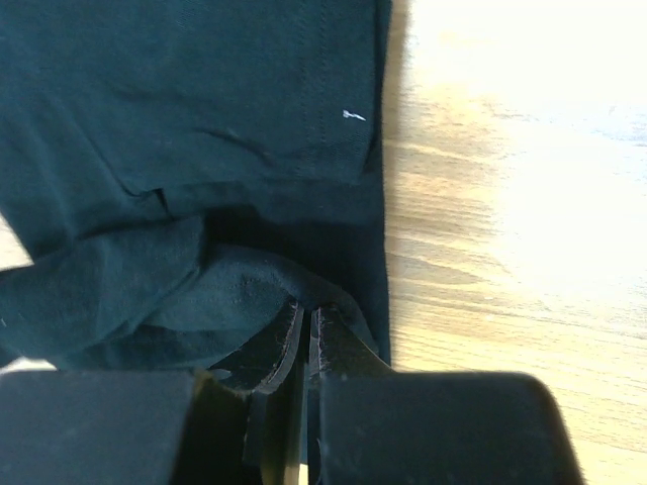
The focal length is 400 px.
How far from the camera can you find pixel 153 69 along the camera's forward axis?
6.25 inches

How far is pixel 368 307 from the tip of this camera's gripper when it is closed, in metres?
0.049

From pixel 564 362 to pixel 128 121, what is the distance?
0.223m

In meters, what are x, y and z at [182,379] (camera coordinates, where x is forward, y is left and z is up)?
(0.034, 0.012, -0.011)

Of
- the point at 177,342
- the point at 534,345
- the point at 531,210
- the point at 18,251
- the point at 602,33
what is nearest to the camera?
the point at 602,33

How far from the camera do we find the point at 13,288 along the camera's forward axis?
7.77 inches

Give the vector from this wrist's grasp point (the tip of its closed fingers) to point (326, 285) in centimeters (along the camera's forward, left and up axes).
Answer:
(0.2, -0.5, 0.4)

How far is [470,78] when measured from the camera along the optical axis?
0.451ft

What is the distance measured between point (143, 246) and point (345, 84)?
11.8 cm

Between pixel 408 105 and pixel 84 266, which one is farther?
pixel 84 266

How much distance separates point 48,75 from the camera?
0.576ft

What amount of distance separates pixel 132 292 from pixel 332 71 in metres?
0.133

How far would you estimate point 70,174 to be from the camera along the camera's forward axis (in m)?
0.200

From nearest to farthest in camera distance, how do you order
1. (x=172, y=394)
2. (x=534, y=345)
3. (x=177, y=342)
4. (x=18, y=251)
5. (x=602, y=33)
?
(x=172, y=394), (x=602, y=33), (x=534, y=345), (x=177, y=342), (x=18, y=251)

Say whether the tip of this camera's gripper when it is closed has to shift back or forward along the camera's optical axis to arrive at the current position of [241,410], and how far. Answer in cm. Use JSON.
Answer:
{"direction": "back", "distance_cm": 10.4}

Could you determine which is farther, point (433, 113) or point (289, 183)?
point (289, 183)

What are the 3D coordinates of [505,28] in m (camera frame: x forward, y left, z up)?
(0.128, -0.058, 0.070)

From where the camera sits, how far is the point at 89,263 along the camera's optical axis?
0.199 metres

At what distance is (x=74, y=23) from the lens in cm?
15.9

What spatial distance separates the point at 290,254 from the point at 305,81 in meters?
0.077

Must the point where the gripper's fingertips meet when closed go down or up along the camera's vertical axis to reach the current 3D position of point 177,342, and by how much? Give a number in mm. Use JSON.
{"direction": "down", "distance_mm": 33}

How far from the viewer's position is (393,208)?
16.9 centimetres

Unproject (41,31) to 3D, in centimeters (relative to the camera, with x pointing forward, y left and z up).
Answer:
(16.4, 11.8, 8.9)

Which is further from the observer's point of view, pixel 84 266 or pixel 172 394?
pixel 84 266

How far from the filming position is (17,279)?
0.200 m

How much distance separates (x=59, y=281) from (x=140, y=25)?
12.9 centimetres
